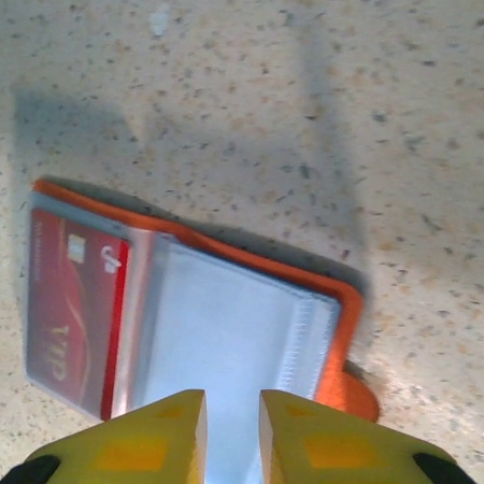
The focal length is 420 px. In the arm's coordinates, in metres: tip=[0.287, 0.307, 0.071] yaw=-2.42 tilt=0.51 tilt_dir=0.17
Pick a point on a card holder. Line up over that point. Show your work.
Card holder: at (225, 326)
Going straight down, the gripper lands at: (295, 335)
Error right in the image ≈ -0.026 m
Error up in the image ≈ -0.001 m
Image right, in the arm's axes = (cos(yaw), sin(yaw)) = (cos(-2.42), sin(-2.42)) = (-0.751, -0.661)
Image up, in the arm's axes = (-sin(yaw), cos(yaw)) = (0.661, -0.751)
Move = error right × image right + error up × image up = -0.026 × (-0.751, -0.661) + (-0.001) × (0.661, -0.751) = (0.019, 0.018) m
Goal = tip + move = (0.287, 0.307) + (0.019, 0.018) = (0.306, 0.325) m
Distance to move = √(0.019² + 0.018²) = 0.026 m
Lined up already (within 0.02 m)? 0.026 ≥ 0.02, so no
